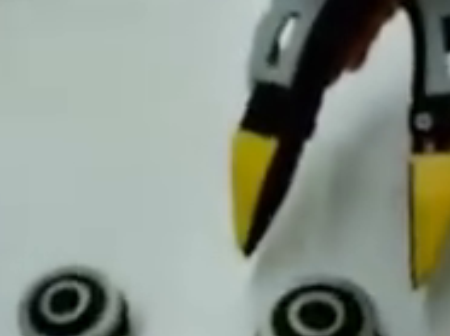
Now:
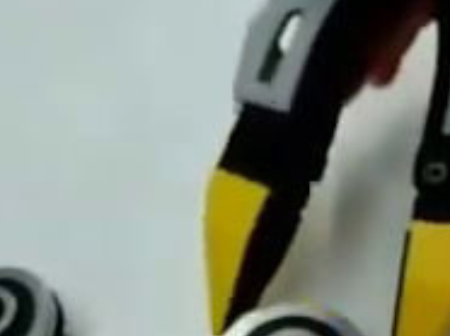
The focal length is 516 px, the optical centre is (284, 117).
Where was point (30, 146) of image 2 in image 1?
[66, 165]
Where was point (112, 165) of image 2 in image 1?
[145, 179]
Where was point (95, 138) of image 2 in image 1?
[126, 157]
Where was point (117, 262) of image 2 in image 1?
[161, 257]
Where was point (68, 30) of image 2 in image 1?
[83, 62]
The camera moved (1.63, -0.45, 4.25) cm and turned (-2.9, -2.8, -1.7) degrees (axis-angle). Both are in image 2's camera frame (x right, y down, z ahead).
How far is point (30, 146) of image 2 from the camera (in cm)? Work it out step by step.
In image 1: (66, 165)
Lens distortion: too large to triangulate
Depth ≈ 22.9 cm
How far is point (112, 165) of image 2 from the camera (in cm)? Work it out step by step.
In image 1: (145, 179)
Lens distortion: too large to triangulate
Depth ≈ 21.6 cm
